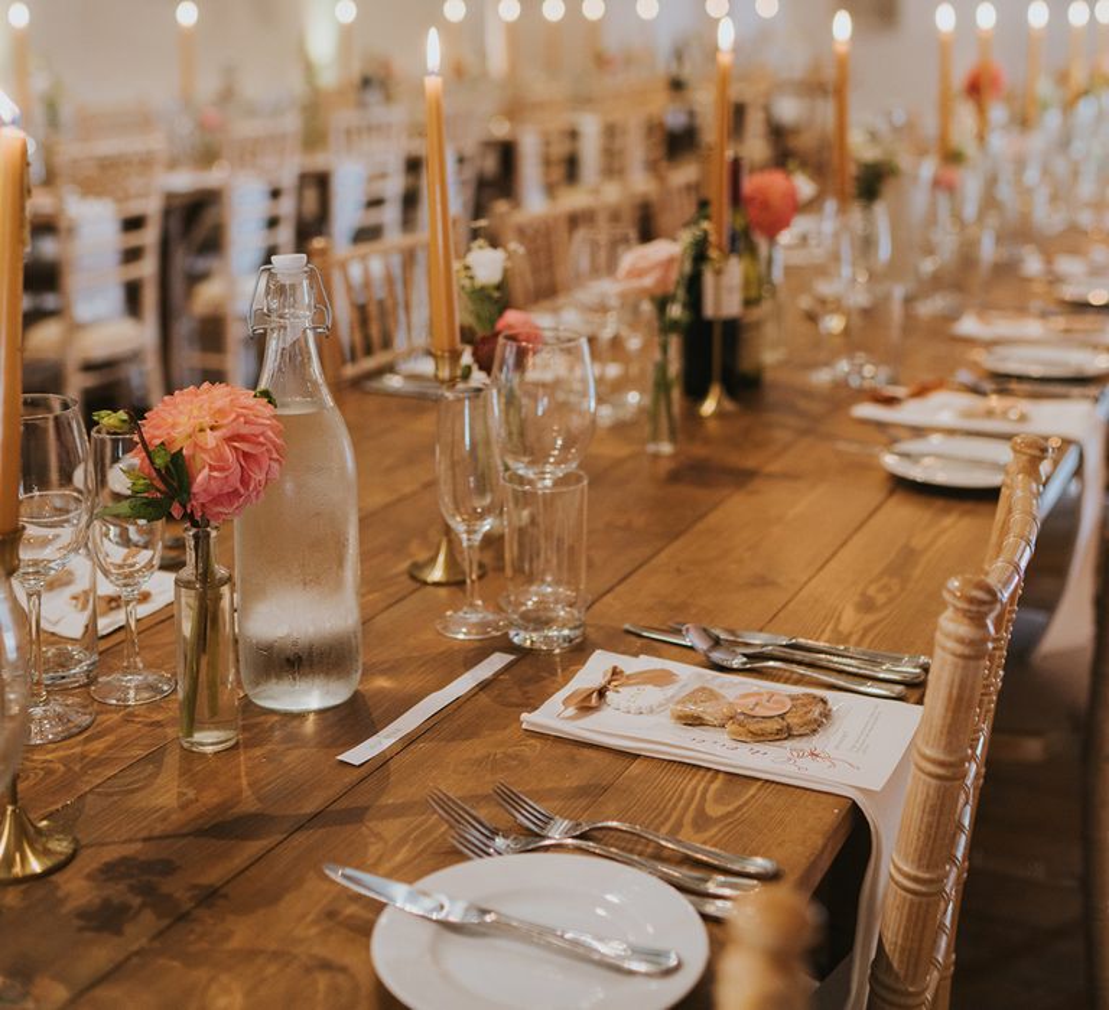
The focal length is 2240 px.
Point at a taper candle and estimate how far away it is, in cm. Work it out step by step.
Location: (438, 214)
Edge pixels: (432, 29), (446, 375)
Apparent size = √((446 - 432)² + (375 - 29)²) = 346 px
Physical size ≈ 24.1 cm
Depth = focal length · physical size / apparent size = 2240 · 24.1 / 346 = 156.0 cm
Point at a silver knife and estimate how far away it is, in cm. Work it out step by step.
Location: (506, 924)
Edge pixels: (324, 872), (676, 970)
Apparent size = √((676 - 324)² + (970 - 872)²) = 365 px
Physical size ≈ 19.0 cm
Depth = focal length · physical size / apparent size = 2240 · 19.0 / 365 = 116.6 cm
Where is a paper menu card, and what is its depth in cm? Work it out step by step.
Location: (784, 761)
Edge pixels: (524, 714), (906, 749)
Apparent size = √((906 - 524)² + (749 - 714)²) = 384 px
Physical size ≈ 23.4 cm
Depth = focal length · physical size / apparent size = 2240 · 23.4 / 384 = 136.5 cm
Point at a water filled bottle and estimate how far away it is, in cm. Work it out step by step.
Location: (301, 515)
Edge pixels: (296, 256), (301, 710)
Apparent size = √((301 - 296)² + (710 - 256)²) = 454 px
Physical size ≈ 28.2 cm
Depth = focal length · physical size / apparent size = 2240 · 28.2 / 454 = 139.1 cm
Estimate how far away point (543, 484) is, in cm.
152.8
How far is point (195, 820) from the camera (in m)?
1.28
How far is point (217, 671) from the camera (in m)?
1.33
